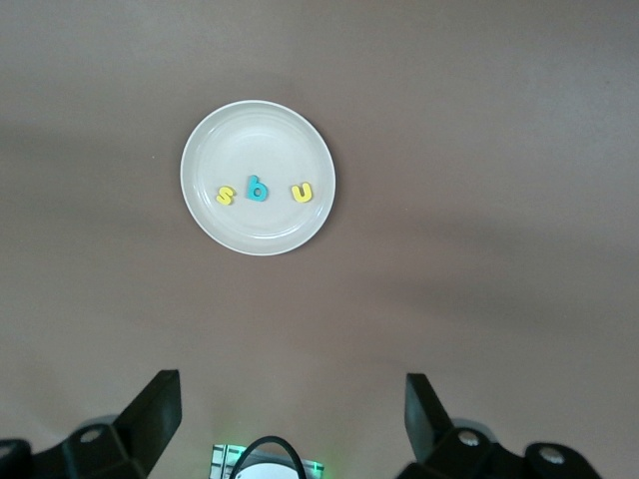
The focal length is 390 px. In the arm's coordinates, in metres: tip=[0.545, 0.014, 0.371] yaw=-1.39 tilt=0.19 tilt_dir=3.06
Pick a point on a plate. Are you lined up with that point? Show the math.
Plate: pixel (256, 172)
Where the gripper would land: (324, 205)
Error right in the image ~ -0.090 m
Error up in the image ~ 0.042 m
Image right, in the arm's axes = (cos(yaw), sin(yaw)) = (cos(-1.39), sin(-1.39)) = (0.180, -0.984)
Image up, in the arm's axes = (-sin(yaw), cos(yaw)) = (0.984, 0.180)
Move = error right * image right + error up * image up = -0.090 * (0.180, -0.984) + 0.042 * (0.984, 0.180) = (0.025, 0.096) m
Target = tip + move = (0.545, 0.014) + (0.025, 0.096) = (0.570, 0.110) m
Length of the move = sqrt(0.025**2 + 0.096**2) = 0.099 m
Lined up (within 0.02 m)? 0.099 >= 0.02, so no
